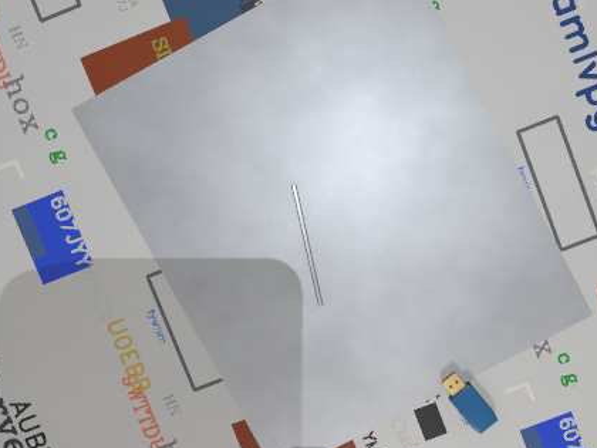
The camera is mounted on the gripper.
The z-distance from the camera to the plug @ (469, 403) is 447 mm.
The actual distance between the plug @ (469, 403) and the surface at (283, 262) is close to 159 mm.
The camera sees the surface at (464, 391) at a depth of 447 mm.
